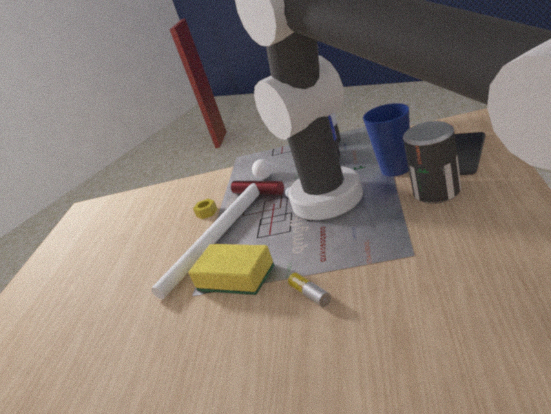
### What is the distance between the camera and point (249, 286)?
about 70.5 cm

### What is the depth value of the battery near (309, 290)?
about 66.0 cm

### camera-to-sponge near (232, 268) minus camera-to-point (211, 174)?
about -40.4 cm

